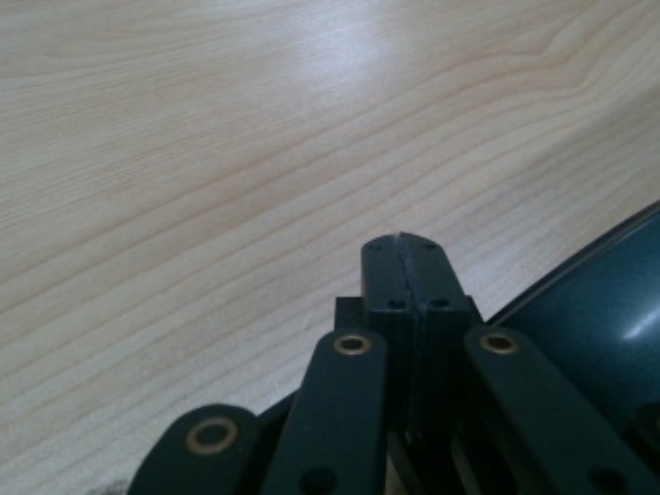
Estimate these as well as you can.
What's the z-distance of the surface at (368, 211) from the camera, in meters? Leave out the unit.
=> 0.159
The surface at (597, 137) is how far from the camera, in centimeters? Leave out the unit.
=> 17.8
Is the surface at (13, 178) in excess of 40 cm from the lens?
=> no
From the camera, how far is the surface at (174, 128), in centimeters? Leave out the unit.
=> 17.9
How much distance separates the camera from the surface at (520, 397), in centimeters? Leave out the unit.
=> 5.9
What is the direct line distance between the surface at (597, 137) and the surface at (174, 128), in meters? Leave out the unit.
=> 0.171
